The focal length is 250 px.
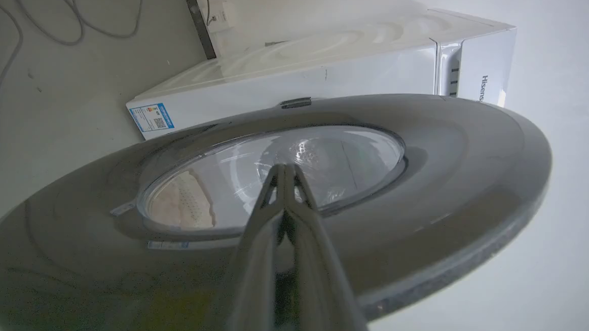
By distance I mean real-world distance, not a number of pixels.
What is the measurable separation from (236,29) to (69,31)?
0.577 metres

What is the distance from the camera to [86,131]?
53.6 cm

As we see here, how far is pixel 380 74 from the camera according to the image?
545 mm

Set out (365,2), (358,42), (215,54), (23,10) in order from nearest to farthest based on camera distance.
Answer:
(23,10) → (358,42) → (365,2) → (215,54)

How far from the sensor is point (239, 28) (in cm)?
94.7

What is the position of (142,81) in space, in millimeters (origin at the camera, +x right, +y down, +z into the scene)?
(-432, -237, 679)

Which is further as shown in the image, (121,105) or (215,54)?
(215,54)

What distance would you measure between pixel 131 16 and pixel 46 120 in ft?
1.231

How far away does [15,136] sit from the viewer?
0.412 metres

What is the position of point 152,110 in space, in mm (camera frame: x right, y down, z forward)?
(-369, -142, 626)

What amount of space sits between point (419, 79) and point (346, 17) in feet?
1.617

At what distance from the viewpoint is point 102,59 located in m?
0.571

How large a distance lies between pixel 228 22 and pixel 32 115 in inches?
28.78

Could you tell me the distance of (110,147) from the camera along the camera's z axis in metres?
0.585

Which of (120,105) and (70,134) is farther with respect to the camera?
(120,105)

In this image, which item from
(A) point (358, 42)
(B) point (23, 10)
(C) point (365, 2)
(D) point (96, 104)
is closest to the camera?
(B) point (23, 10)

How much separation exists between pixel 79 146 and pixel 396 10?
39.87 inches

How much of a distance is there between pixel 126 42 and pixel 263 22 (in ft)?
1.613

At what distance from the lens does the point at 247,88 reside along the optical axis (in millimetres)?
582

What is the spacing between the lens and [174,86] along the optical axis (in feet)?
2.190

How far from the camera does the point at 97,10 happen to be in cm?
55.7

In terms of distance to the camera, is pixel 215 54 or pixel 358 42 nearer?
pixel 358 42

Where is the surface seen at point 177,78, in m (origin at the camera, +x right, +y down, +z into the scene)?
(-0.365, -0.270, 0.753)
